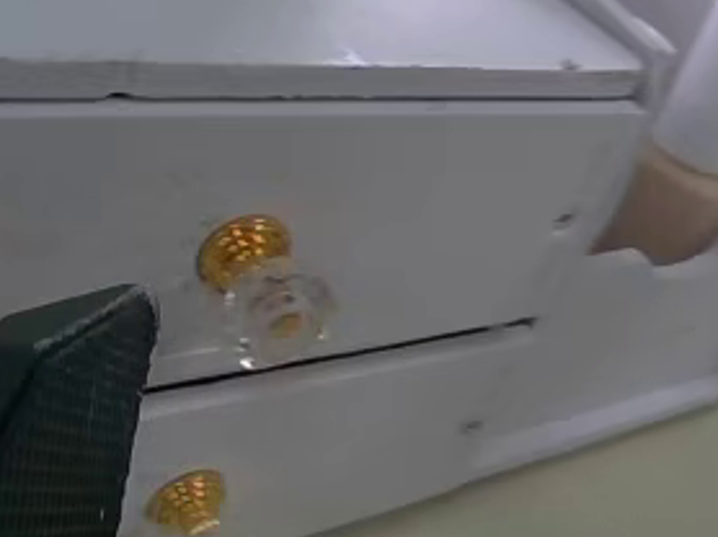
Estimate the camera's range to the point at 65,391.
7.9 cm

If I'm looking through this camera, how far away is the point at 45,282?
12.8 cm

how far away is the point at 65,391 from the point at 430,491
15.3 cm

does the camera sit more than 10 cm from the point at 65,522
No

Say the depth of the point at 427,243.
16.5 cm

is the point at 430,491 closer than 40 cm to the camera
Yes

